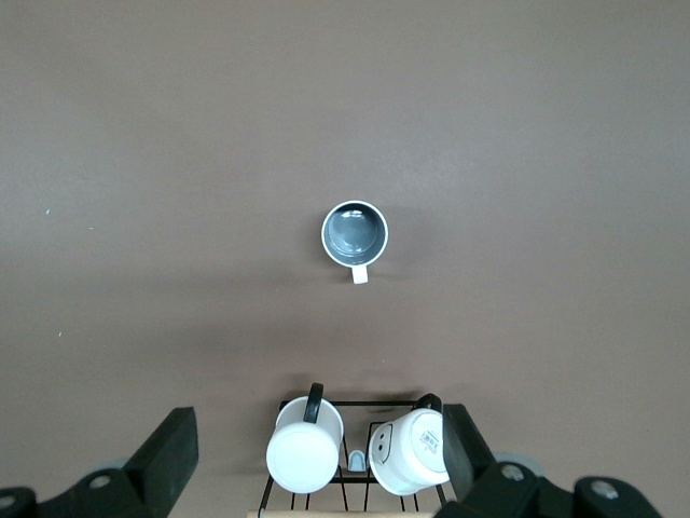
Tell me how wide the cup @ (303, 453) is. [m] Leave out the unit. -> 0.082
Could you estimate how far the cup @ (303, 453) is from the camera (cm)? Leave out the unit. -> 49.0
